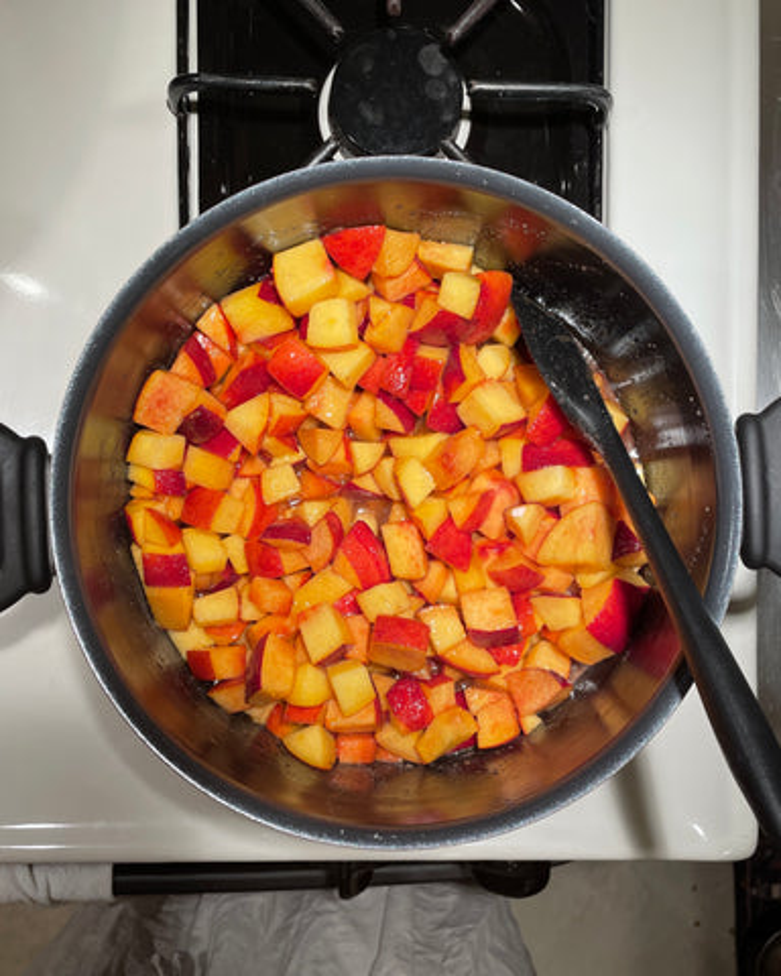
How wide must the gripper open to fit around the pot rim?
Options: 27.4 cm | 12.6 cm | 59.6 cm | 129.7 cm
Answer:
27.4 cm
